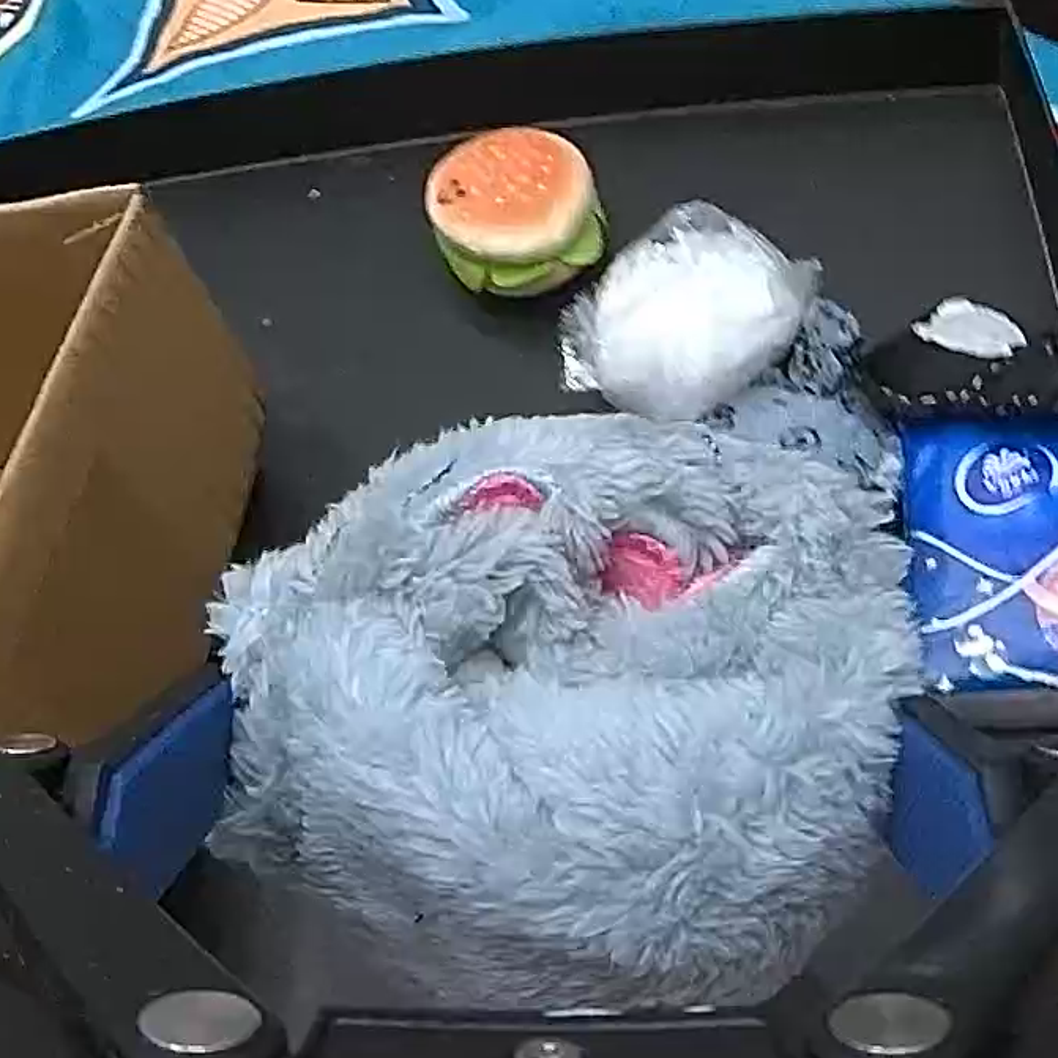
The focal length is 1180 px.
need width of the burger plush
In centimeters, please. A rough figure will do.
5cm
Do you think the burger plush or the blue packet is closer to the camera?
The blue packet
What depth would a depth sensor at the camera report for the tray in centimeters? A rough figure will do.
36cm
